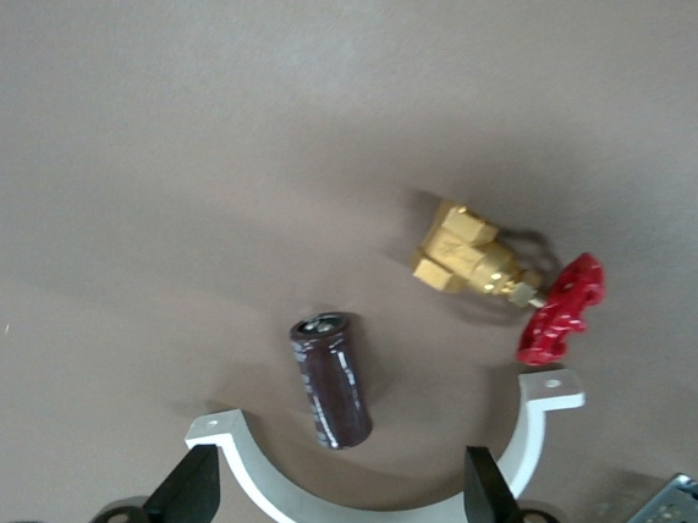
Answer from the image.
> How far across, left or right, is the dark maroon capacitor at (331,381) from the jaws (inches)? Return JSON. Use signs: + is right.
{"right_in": -0.3}
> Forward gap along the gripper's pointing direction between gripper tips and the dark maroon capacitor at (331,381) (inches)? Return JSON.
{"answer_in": 2.3}
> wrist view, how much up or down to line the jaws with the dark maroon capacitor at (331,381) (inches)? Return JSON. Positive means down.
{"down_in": -0.7}
